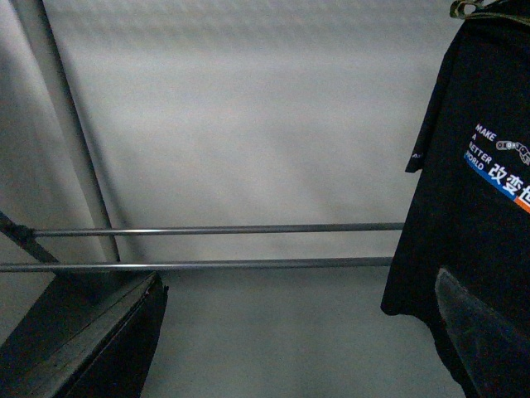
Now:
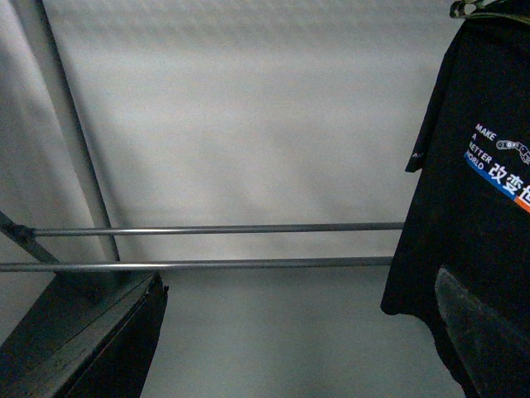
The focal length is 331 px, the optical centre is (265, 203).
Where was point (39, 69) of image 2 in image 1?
[39, 69]
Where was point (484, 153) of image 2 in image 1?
[484, 154]
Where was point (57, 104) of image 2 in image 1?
[57, 105]
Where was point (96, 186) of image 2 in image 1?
[96, 186]
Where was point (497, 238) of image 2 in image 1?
[496, 239]
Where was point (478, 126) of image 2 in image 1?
[478, 126]
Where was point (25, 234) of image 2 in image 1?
[25, 234]
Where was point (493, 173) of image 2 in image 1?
[493, 174]
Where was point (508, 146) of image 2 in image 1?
[508, 146]
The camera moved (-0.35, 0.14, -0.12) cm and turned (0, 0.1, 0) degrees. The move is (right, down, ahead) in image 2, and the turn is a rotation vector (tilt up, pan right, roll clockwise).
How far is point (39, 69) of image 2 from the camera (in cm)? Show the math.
In image 1: (39, 69)
Lens distortion: small
Corrected for the turn = (39, 69) rotated by (0, -0.1, 0) degrees = (38, 69)
Parallax in x = 38 - 39 = -1 px, too small to triangulate
Estimated depth ≈ 109.3 cm
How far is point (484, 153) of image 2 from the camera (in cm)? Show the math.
In image 1: (484, 154)
Lens distortion: small
Corrected for the turn = (484, 154) rotated by (0, -0.1, 0) degrees = (483, 154)
Parallax in x = 483 - 484 = -1 px, too small to triangulate
Estimated depth ≈ 60.5 cm
